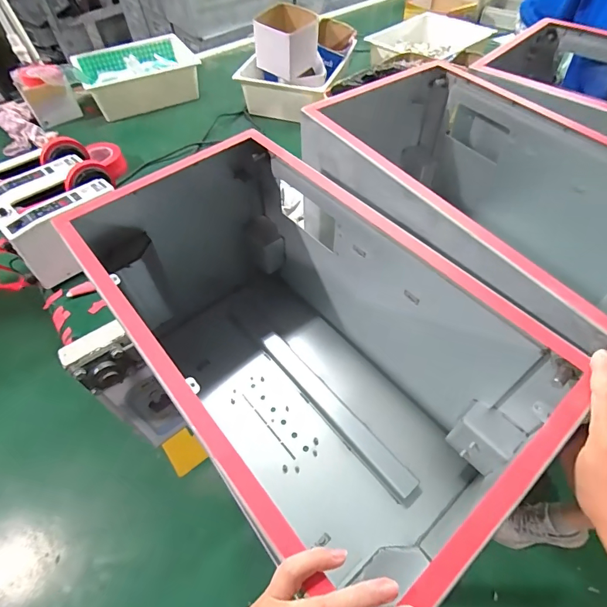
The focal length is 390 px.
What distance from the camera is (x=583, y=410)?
0.31 m

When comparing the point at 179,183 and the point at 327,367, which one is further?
the point at 327,367

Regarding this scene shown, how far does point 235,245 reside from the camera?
76.1 cm

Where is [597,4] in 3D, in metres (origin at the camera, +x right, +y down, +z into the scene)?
(0.615, -0.626, 0.814)

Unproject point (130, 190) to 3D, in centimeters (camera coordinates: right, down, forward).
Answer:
(-23.2, -15.2, 52.3)

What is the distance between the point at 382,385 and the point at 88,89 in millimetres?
1243

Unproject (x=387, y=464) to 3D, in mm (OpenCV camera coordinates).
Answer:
(126, 241, 583)

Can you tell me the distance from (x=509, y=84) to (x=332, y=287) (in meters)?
0.46

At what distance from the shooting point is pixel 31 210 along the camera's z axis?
74.6 cm

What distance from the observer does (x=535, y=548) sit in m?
1.10

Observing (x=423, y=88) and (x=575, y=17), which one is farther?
(x=575, y=17)

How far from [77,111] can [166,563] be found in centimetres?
144.2

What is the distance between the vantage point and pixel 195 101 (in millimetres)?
1343

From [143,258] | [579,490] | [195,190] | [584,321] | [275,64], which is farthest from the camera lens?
[275,64]

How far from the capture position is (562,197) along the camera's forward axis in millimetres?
642

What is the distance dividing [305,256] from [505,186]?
0.39m

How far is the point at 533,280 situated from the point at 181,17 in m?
2.04

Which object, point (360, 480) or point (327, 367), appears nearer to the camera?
point (360, 480)

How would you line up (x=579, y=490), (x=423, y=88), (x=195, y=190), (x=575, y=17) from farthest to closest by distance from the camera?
(x=575, y=17), (x=423, y=88), (x=195, y=190), (x=579, y=490)

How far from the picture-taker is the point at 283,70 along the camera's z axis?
1072 mm

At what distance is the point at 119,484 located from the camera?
1248 mm

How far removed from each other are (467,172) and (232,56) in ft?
4.03

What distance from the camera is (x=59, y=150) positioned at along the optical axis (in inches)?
33.84
